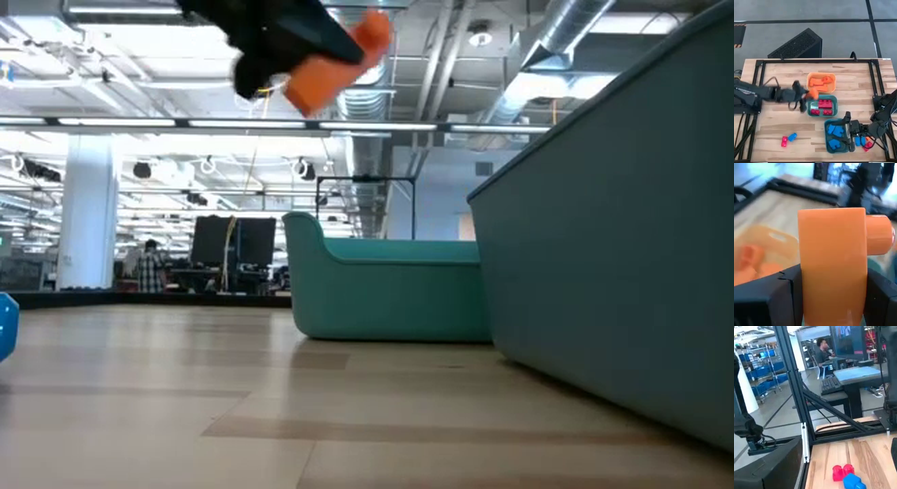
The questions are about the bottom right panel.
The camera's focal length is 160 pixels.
Does pointing the jaws straight at the loose red block at [840, 472] require an upward or a downward shift in the gripper camera image? Return JSON. -> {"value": "down"}
gripper pushed 20 cm where it points... still short of the loose red block at [840, 472]? Return JSON. -> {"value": true}
